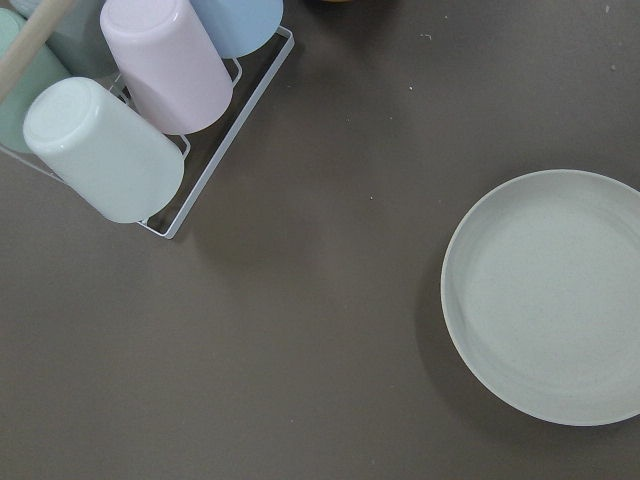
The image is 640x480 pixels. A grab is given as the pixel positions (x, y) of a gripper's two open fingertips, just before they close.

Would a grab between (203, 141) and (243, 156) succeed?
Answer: No

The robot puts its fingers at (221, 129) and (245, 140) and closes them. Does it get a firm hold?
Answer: Yes

